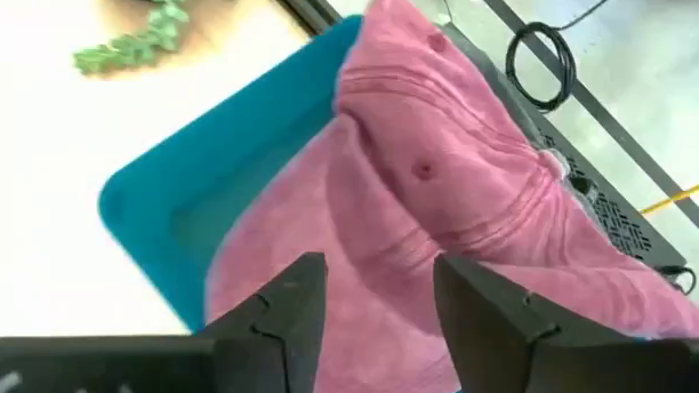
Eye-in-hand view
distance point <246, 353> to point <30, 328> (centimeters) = 23.7
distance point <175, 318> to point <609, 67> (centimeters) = 184.4
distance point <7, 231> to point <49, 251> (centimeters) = 2.6
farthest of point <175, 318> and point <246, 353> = point <175, 318>
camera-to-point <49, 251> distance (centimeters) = 21.3
